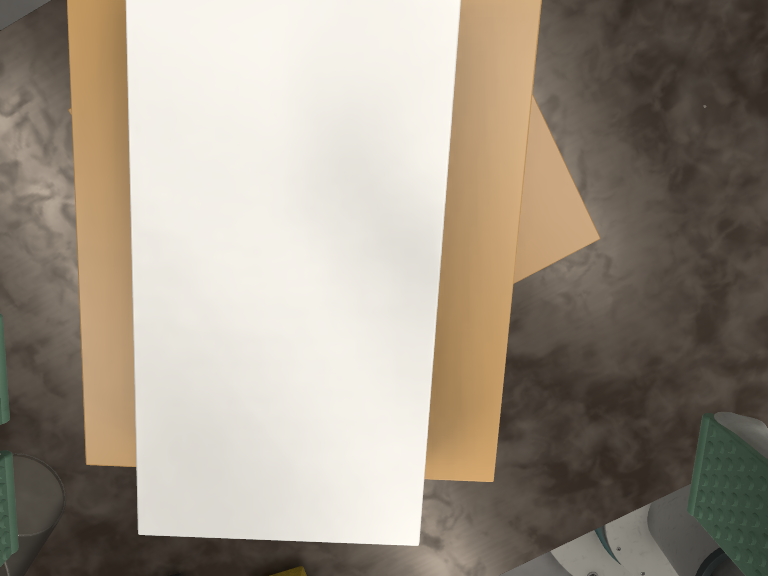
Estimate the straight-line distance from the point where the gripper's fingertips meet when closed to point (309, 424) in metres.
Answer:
0.12

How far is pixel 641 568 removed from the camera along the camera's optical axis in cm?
142.6

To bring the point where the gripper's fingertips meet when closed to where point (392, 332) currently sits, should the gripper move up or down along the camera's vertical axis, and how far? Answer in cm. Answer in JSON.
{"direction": "up", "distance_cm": 2.1}

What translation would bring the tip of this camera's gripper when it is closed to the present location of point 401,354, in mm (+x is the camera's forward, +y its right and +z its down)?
(113, 13, -12)

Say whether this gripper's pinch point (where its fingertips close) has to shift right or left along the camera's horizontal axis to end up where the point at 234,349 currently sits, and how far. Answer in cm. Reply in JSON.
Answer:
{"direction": "left", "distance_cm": 5.3}

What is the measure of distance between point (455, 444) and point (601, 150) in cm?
42.8

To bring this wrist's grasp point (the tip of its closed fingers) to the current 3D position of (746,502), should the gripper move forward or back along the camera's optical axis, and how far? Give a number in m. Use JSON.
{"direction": "back", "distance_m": 0.021}

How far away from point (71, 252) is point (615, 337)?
566 mm

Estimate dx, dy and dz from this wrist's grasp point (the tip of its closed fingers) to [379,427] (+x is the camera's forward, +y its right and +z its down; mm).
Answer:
(120, 4, 19)

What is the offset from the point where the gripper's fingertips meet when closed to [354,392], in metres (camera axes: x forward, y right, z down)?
(0.117, -0.006, 0.004)

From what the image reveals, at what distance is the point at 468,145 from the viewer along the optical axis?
34.5 cm

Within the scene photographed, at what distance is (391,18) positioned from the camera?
256 millimetres

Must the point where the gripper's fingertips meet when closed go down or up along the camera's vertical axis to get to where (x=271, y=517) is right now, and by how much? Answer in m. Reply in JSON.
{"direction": "down", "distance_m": 0.058}

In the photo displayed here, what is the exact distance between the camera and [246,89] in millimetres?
260

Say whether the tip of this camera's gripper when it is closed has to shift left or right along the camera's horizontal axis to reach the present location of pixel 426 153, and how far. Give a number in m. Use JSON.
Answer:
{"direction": "right", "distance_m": 0.022}

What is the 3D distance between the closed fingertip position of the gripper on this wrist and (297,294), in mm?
116

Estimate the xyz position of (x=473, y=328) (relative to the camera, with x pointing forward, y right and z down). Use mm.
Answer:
(366, 46, 21)

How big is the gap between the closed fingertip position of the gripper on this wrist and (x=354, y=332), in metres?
0.11

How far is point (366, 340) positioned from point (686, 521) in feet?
3.96

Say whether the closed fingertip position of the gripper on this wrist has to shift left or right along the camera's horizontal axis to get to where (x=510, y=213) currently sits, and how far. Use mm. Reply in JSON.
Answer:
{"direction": "right", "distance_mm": 69}
